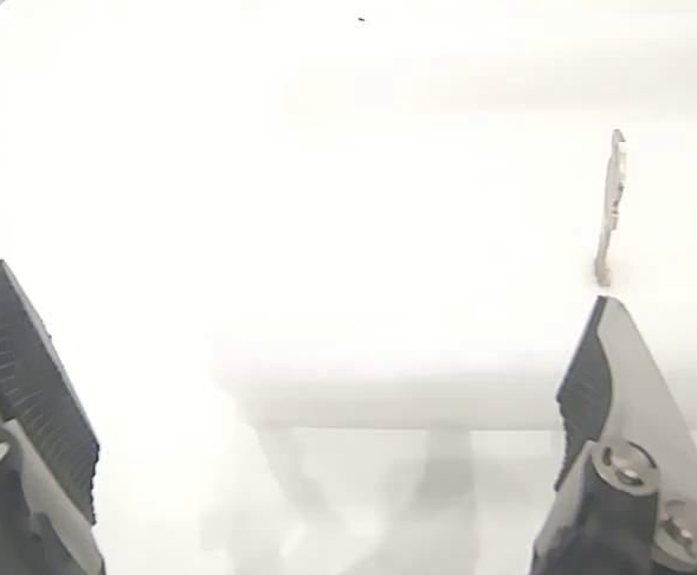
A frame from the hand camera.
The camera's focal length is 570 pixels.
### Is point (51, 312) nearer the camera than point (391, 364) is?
No.

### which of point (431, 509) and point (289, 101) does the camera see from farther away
In terms of distance to the camera, between point (431, 509) and point (289, 101) the larger belongs to point (289, 101).

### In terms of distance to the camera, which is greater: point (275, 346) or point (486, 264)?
From the camera's viewpoint, the farther of point (275, 346) and point (486, 264) is point (486, 264).

